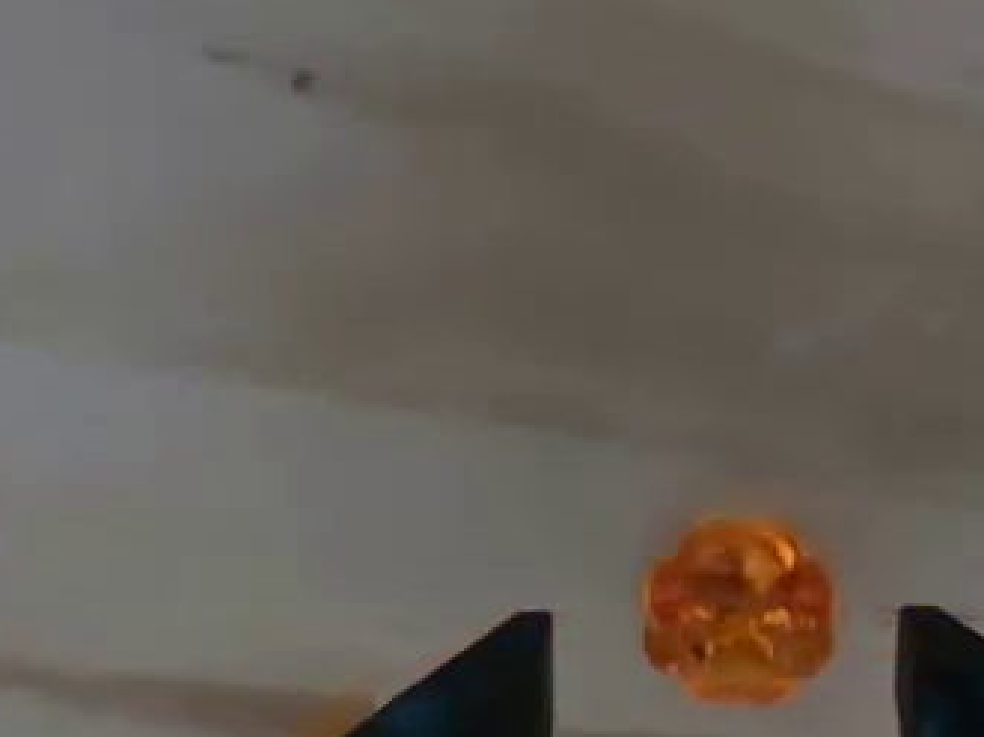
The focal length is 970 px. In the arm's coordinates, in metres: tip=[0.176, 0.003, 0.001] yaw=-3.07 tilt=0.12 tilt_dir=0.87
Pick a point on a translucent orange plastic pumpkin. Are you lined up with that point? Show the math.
Translucent orange plastic pumpkin: at (741, 607)
Going straight down, the gripper lands at: (730, 619)
Error right in the picture: about 0.001 m
Error up in the picture: about 0.002 m
Picture right, in the arm's axes = (cos(yaw), sin(yaw)) = (cos(-3.07), sin(-3.07)) = (-0.997, -0.072)
Picture up, in the arm's axes = (-sin(yaw), cos(yaw)) = (0.072, -0.997)
Move = error right * picture right + error up * picture up = 0.001 * (-0.997, -0.072) + 0.002 * (0.072, -0.997) = (-0.001, -0.002) m
New position = tip + move = (0.176, 0.003) + (-0.001, -0.002) = (0.175, 0.001) m
Length of the move = sqrt((-0.001)^2 + (-0.002)^2) = 0.002 m
Lined up (within 0.02 m)? 0.002 < 0.02, so yes
